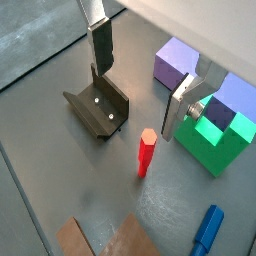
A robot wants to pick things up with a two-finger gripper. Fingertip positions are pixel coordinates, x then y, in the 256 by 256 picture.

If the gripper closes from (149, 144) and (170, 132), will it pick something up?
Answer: No

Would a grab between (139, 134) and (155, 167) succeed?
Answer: Yes

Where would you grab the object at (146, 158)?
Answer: [[133, 146], [161, 155]]

